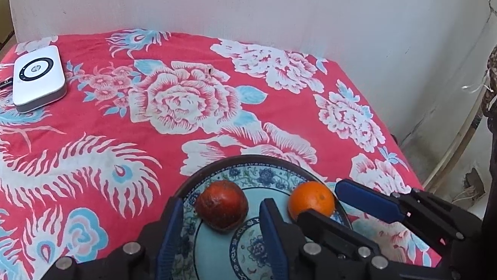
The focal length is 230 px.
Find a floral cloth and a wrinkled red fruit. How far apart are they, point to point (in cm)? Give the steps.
Floral cloth: pixel (72, 176), depth: about 14.4 cm
Wrinkled red fruit: pixel (221, 206), depth: about 13.3 cm
Difference in the image plane: about 10.9 cm
Depth difference = 14.4 - 13.3 = 1.1 cm
Total distance = sqrt(difference in the image plane^2 + depth difference^2) = sqrt(10.9^2 + 1.1^2) = 11.0 cm
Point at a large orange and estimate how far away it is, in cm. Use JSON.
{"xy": [314, 195], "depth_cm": 14.9}
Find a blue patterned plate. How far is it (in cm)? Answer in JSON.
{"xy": [219, 272], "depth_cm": 13.1}
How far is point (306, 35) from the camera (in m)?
0.343
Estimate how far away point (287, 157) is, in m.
0.210
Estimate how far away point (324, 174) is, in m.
0.208
